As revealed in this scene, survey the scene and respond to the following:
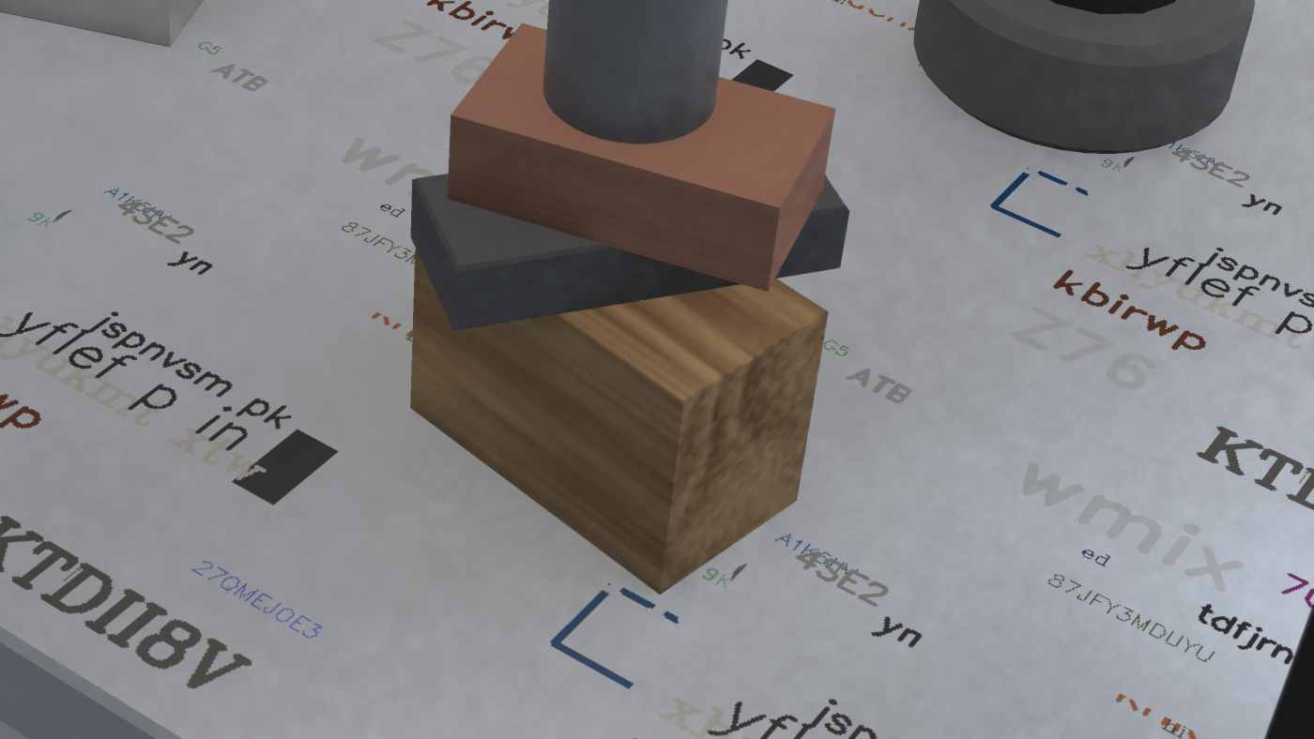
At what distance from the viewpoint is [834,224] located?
21.13 inches

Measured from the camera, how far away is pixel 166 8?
26.72 inches

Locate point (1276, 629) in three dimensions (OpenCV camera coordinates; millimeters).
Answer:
(135, 57, 554)

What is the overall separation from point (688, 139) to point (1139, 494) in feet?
0.483

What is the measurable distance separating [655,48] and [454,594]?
12.7 centimetres

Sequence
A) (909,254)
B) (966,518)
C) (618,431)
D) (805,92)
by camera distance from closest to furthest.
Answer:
(618,431)
(966,518)
(909,254)
(805,92)

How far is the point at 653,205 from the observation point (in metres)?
0.508

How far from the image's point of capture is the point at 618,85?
19.70 inches

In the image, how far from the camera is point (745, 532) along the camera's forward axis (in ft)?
1.838

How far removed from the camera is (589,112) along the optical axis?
0.506 meters

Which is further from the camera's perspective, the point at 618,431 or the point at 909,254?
the point at 909,254

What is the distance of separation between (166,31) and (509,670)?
0.243 metres

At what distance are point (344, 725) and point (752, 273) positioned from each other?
122 millimetres

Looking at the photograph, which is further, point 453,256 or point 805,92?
point 805,92

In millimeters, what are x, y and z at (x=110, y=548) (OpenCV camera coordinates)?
(-117, 38, 542)

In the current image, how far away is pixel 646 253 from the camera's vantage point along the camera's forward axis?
20.31 inches

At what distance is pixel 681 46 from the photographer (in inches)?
19.55

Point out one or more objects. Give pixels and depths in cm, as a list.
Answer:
- block (634, 414): 52.3 cm
